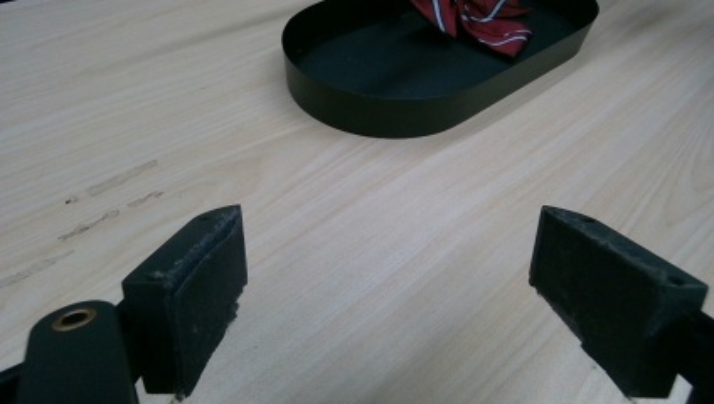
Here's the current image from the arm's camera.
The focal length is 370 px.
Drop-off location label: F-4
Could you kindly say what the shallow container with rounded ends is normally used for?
Holding small items
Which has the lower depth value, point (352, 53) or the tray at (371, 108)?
tray at (371, 108)
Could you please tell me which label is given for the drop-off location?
F-4
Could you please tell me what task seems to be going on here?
Possibly picking up or placing an item
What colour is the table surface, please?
Light beige
